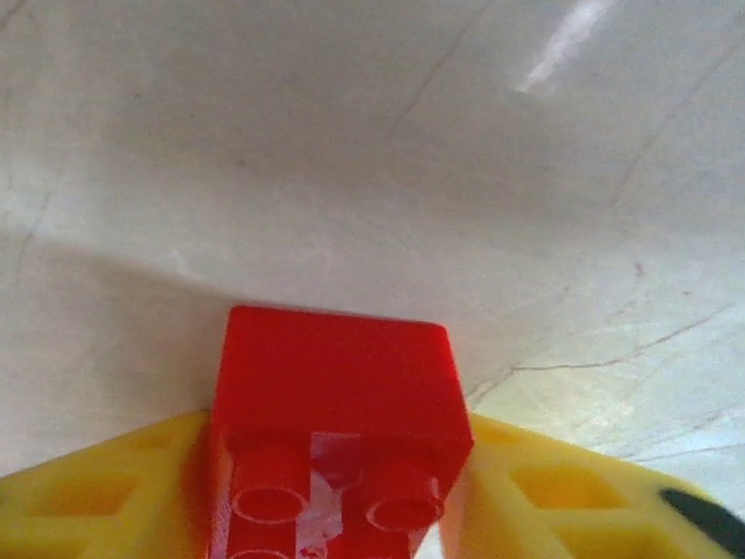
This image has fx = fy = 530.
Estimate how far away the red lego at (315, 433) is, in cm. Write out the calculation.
True span ≈ 3.2 cm
Endpoints: (211, 432), (470, 435)
Span in pixels = √((470 − 211)² + (435 − 432)²) = 259 px
Depth = focal length × true span / span in pixels = 530 × 3.2 / 259 = 6.5 cm
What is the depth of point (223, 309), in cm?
7.6
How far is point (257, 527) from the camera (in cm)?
7.4
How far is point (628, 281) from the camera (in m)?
0.072
